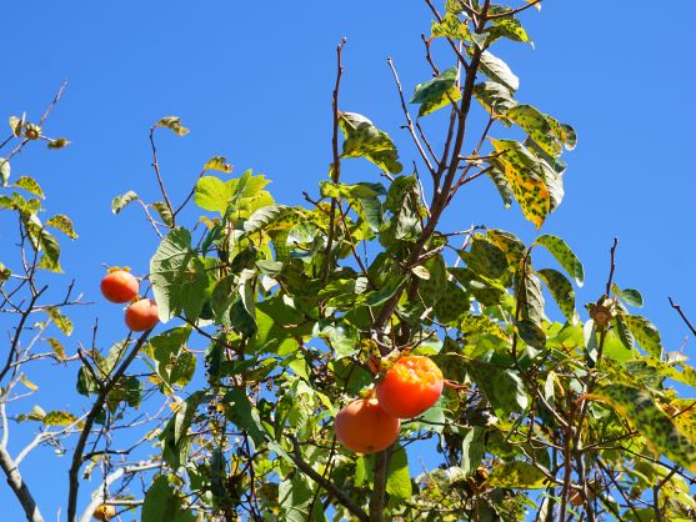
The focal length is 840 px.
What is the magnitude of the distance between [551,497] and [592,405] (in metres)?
0.27

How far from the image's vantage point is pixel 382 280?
1959 mm

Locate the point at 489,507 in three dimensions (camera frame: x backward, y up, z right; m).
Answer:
(-2.32, -0.68, 0.39)

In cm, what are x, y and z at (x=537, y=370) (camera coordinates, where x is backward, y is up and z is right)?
(-190, -25, 43)

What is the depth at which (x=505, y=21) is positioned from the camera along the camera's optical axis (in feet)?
5.45

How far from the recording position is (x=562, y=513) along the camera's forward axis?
1.54 m

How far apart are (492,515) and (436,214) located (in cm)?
101

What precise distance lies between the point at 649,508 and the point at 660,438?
48.3 inches

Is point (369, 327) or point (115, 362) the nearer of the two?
point (369, 327)

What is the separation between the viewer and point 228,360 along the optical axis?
84.5 inches

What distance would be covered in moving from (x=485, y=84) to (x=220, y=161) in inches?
44.3

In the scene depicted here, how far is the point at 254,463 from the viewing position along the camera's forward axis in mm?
2773

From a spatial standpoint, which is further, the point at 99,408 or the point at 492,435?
the point at 99,408

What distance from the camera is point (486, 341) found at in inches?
77.8

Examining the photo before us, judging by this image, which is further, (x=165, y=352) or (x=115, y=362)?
(x=115, y=362)

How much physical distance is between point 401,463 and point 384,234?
589 mm

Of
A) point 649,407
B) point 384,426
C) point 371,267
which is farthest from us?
point 371,267

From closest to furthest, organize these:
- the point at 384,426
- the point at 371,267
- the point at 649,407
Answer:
the point at 649,407 < the point at 384,426 < the point at 371,267

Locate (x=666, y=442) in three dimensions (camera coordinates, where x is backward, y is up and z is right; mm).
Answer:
(-1244, -271, 476)

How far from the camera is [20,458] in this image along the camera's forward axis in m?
3.57

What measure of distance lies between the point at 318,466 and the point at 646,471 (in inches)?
40.4

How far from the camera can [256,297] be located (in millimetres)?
2146

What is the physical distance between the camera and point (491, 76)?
1682 millimetres
